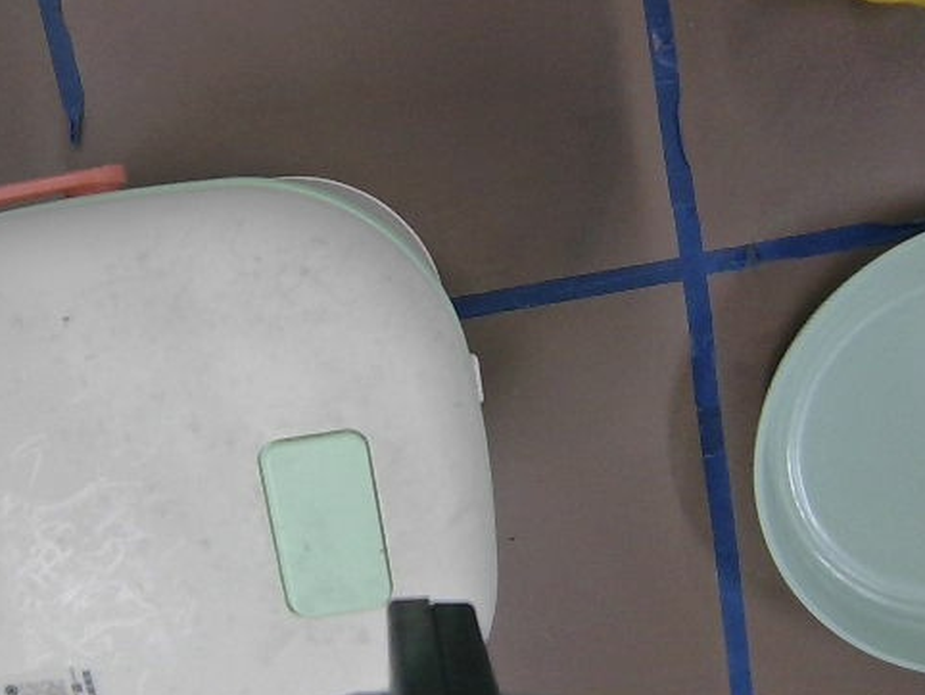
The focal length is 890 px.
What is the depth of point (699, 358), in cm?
38.6
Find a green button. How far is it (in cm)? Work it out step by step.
Position in the image: (319, 488)
Opposite edges: (310, 436), (342, 612)
Span in pixels = √((342 − 310)² + (612 − 436)²) = 179 px
True span ≈ 4.4 cm
Depth = focal length × true span / span in pixels = 890 × 4.4 / 179 = 21.9 cm
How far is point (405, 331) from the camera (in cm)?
20.8
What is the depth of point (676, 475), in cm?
39.8
